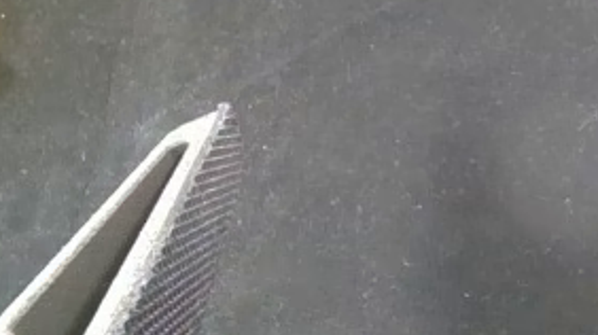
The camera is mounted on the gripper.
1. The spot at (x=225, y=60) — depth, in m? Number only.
0.230
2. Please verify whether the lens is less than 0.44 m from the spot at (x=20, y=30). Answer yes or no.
yes
